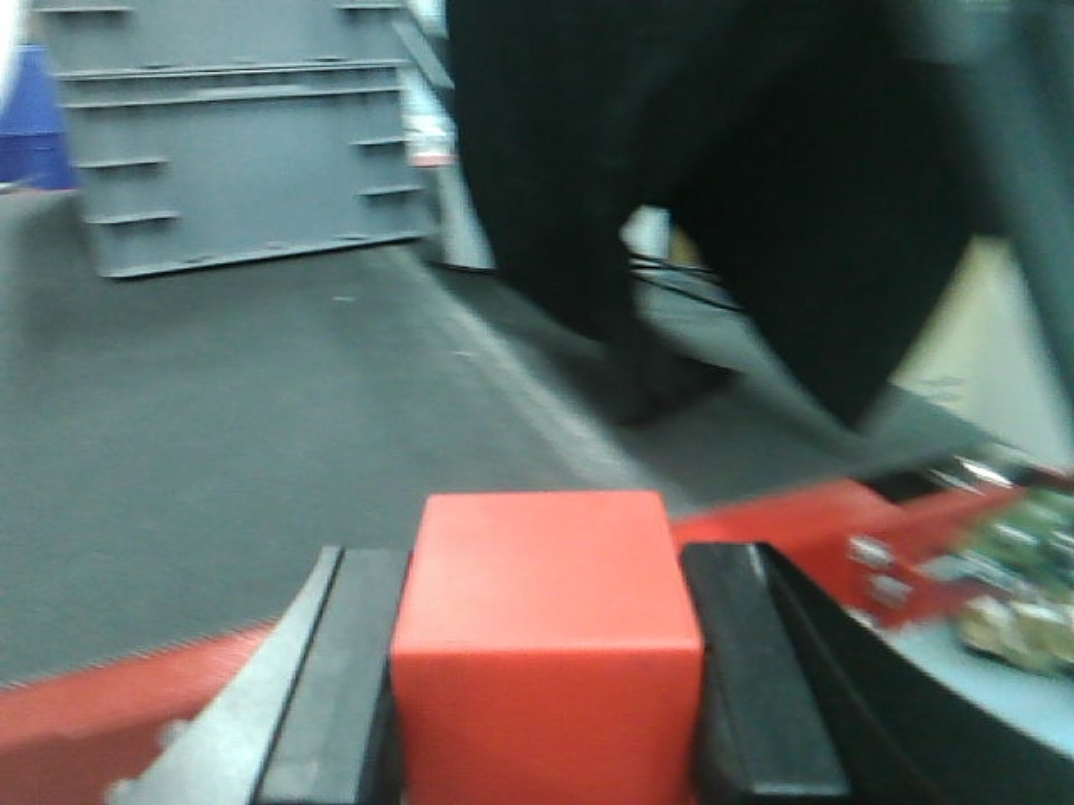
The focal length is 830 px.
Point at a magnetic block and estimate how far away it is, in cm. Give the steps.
Pixel: (546, 653)
Edges: (393, 649), (702, 649)
Apparent size = 702 - 393 = 309 px
True size ≈ 3.2 cm
Depth = focal length · true size / apparent size = 830 · 3.2 / 309 = 8.6 cm
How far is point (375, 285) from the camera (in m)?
1.02
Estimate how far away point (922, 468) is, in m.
0.62
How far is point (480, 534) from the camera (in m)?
0.10
